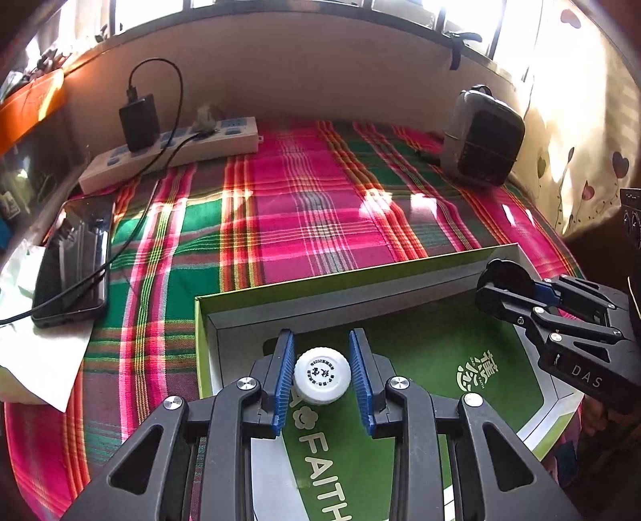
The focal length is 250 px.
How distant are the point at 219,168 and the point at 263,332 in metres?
0.196

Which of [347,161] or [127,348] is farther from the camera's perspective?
[347,161]

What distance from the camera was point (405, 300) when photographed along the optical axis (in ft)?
0.509

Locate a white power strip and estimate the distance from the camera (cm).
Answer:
(172, 148), 22.4 cm

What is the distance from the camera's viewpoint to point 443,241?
204mm

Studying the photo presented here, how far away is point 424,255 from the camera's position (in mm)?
191

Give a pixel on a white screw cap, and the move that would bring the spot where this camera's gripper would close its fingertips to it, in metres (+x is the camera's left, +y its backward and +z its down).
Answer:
(323, 380), offset (-0.002, 0.025, 0.015)

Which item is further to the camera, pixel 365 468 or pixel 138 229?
pixel 138 229

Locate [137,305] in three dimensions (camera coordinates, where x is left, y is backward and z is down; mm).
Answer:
(124, -134, 22)

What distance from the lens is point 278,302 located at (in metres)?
0.125

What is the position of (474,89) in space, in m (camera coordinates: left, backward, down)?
(-0.218, -0.222, -0.256)

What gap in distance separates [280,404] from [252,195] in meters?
0.184

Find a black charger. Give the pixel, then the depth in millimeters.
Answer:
(138,120), 193 millimeters

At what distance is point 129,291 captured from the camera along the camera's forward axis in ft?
0.457

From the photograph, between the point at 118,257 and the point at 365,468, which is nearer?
the point at 365,468

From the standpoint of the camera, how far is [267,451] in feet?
0.315

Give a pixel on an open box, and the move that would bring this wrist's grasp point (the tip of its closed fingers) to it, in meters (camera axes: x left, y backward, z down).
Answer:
[361,281], offset (-0.023, -0.002, -0.030)

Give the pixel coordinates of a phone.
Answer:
(74,261)

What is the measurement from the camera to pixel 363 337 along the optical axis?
0.111m

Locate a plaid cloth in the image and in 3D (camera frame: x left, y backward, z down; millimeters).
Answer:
(313, 209), at (6, -206, -54)

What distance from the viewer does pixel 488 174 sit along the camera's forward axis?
263 millimetres

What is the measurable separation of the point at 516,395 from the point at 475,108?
11.86 inches

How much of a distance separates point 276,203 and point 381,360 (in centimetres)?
16.0
